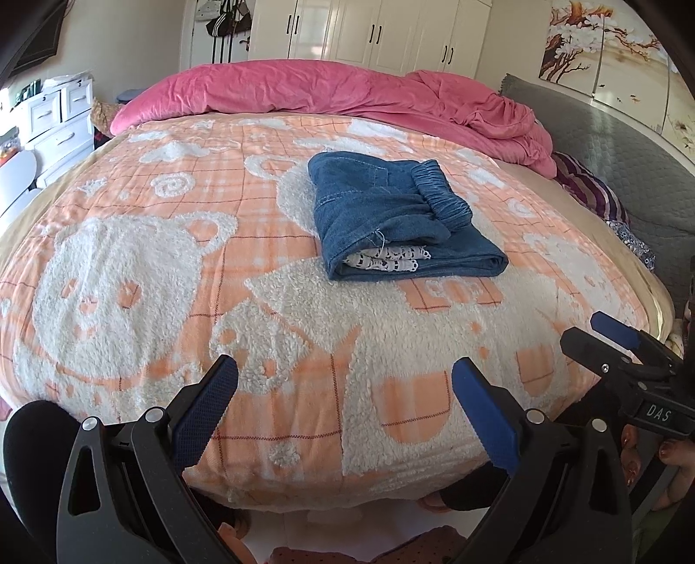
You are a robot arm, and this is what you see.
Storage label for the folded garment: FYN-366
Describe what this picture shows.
A folded piece of clothing lies on a patterned blanket, with a bunched pink cover behind it and black gripper jaws with blue pads in the foreground.
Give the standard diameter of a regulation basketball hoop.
18 inches (about 46 cm)
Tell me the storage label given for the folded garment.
The storage label is FYN-366.
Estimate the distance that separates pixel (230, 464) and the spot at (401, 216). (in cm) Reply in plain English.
The distance of pixel (230, 464) from the spot at (401, 216) is about 19.8 centimeters.
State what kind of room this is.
A bedroom
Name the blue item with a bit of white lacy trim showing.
It is a folded denim garment.
